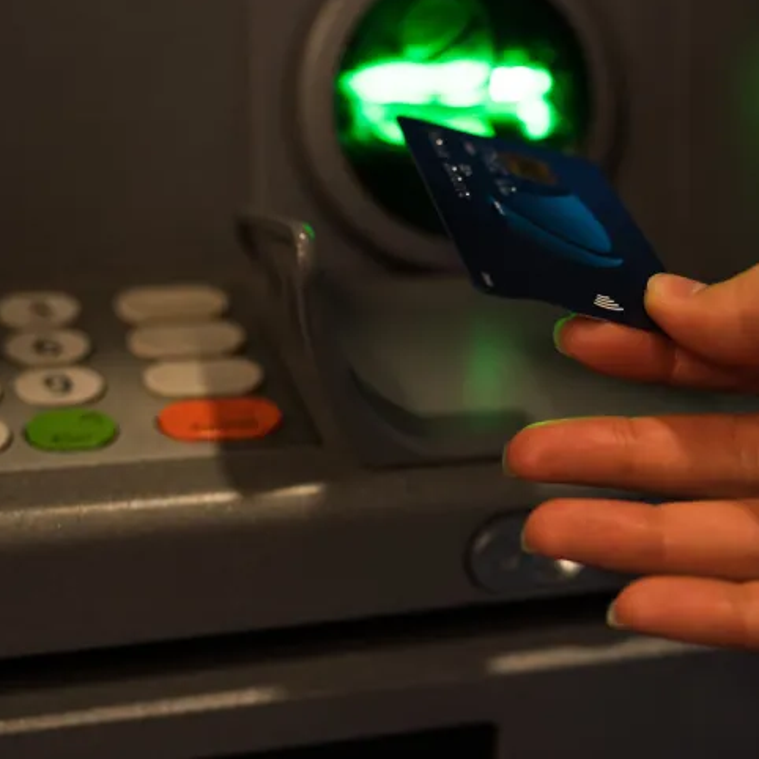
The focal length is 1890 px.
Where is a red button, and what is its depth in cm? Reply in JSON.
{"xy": [221, 419], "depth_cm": 48.8}
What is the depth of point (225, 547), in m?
0.463
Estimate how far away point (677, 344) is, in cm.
46.4
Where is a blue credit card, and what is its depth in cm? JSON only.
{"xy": [536, 224], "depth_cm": 45.9}
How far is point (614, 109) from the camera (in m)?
0.615
